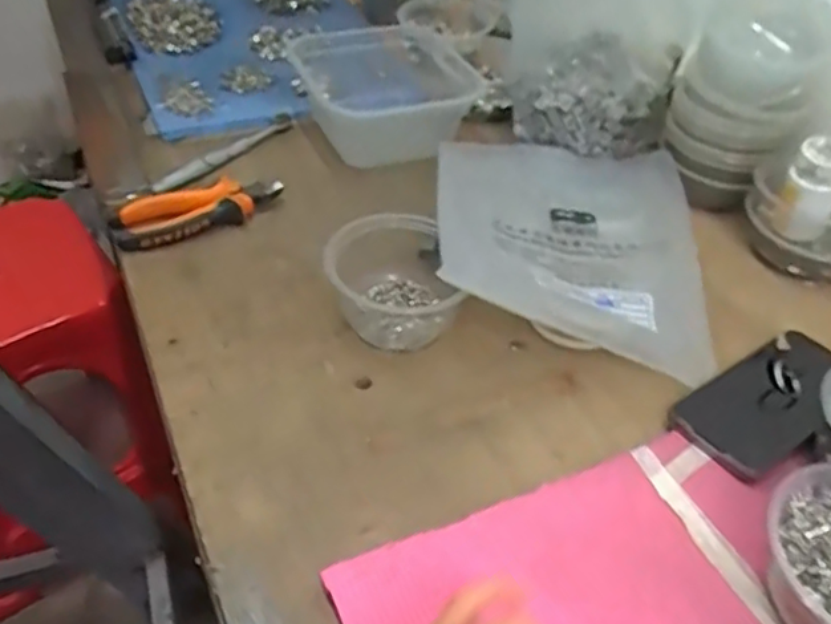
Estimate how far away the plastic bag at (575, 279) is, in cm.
65.4
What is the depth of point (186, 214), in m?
0.66
